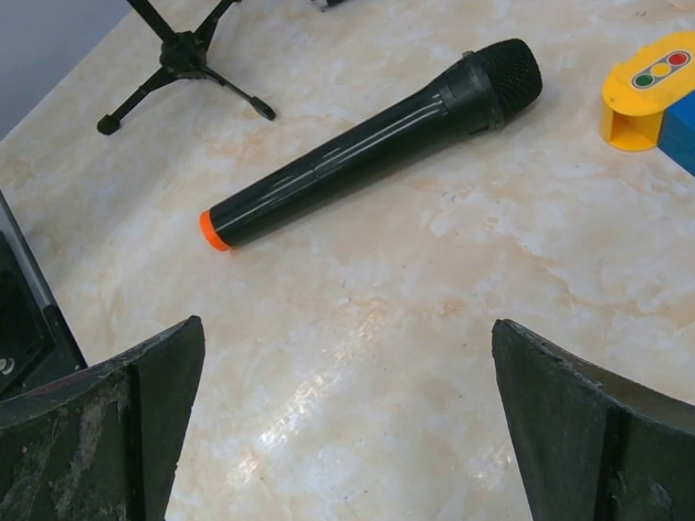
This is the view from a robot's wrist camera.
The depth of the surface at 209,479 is 11.3 in.
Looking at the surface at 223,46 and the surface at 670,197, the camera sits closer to the surface at 670,197.
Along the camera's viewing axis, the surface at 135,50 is 22.1 in out.
